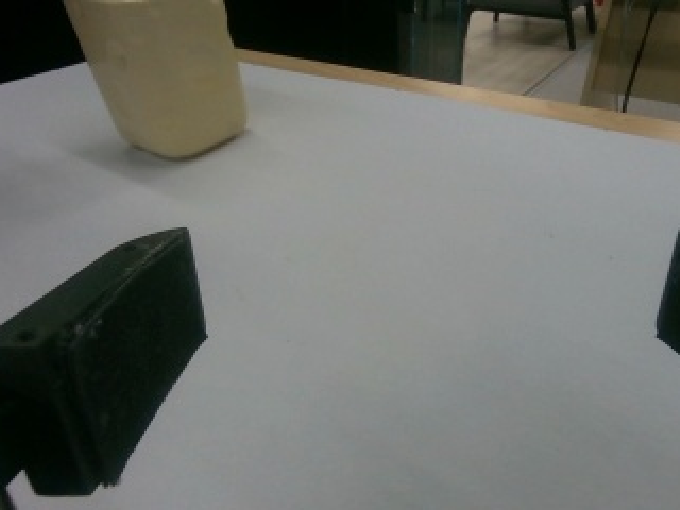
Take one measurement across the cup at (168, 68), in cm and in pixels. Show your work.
Physical span ~ 9.9 cm
Edge pixels: (99, 86), (234, 51)
Span in the image = sqrt((234 - 99)**2 + (86 - 51)**2) = 139 px
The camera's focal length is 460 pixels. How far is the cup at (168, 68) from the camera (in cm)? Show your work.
Depth = focal length * physical span / span in the image = 460 * 9.9 / 139 = 32.8 cm
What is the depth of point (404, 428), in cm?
17.3
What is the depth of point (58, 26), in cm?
77.2
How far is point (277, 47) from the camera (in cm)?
135.2
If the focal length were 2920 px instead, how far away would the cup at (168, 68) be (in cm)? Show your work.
Depth = focal length * physical span / span in the image = 2920 * 9.9 / 139 = 208.0 cm
